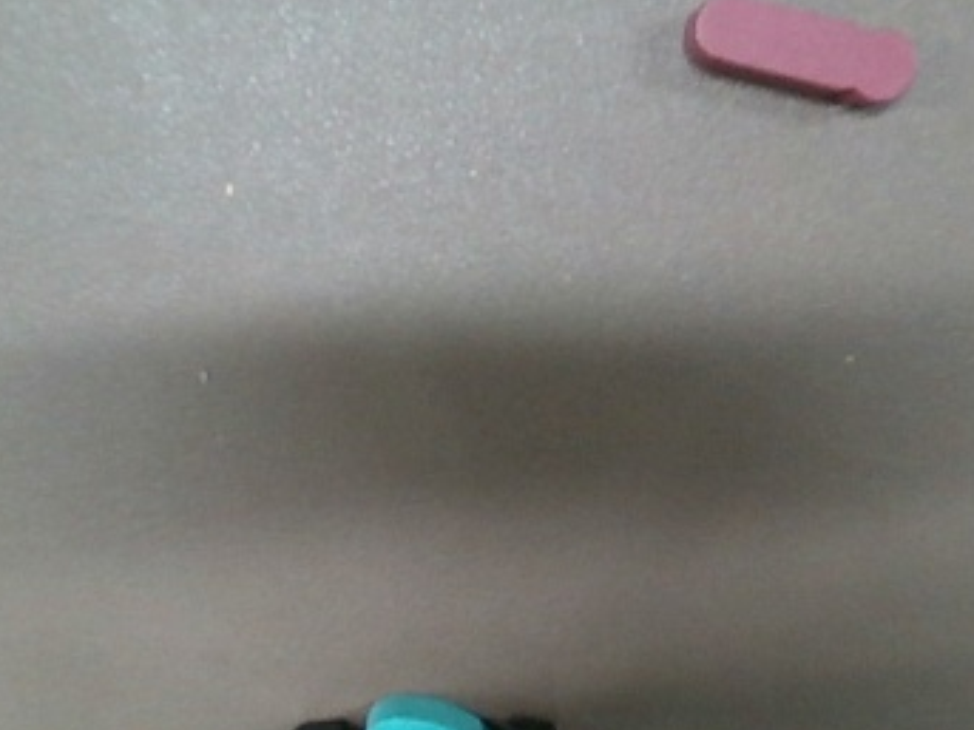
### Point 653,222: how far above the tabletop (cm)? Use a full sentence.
Measured up from the tabletop, point 653,222 is at 0.0 cm.

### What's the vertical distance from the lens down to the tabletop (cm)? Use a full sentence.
The camera is 14.7 cm above the tabletop.

